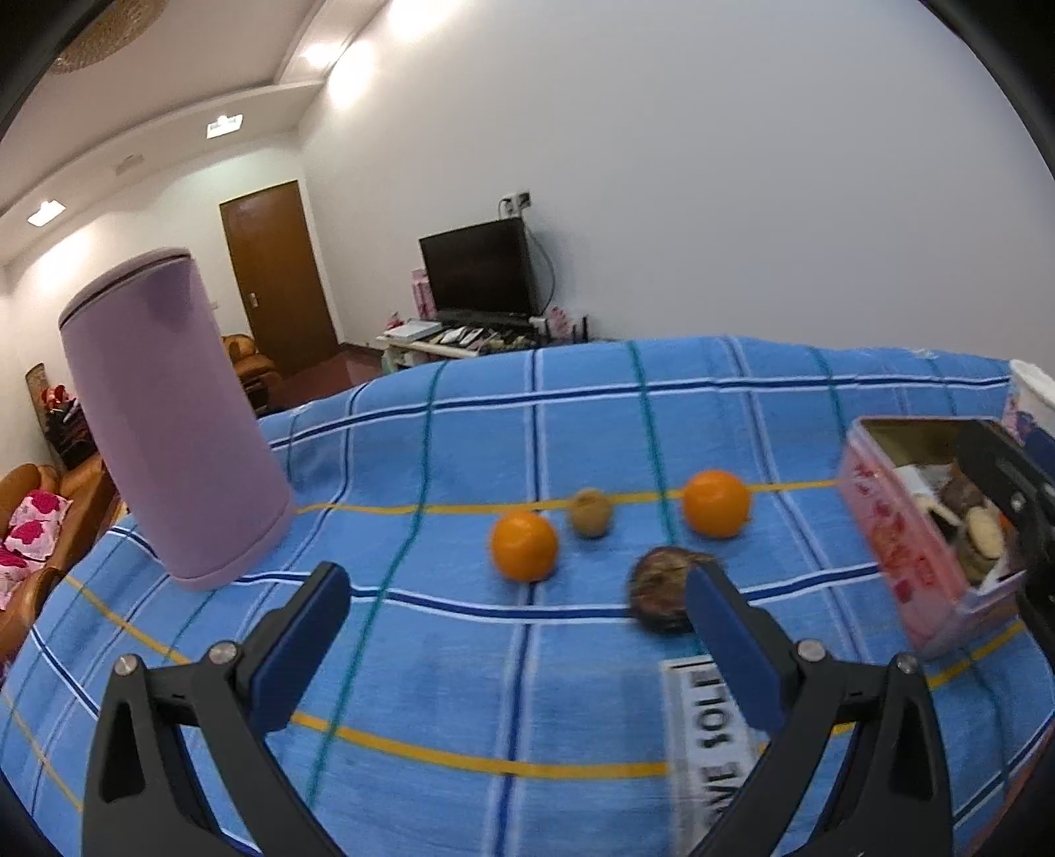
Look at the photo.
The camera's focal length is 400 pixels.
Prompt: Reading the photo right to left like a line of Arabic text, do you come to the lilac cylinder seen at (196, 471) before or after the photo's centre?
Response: After.

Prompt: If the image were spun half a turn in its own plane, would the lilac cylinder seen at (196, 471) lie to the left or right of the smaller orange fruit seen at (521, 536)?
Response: Right.

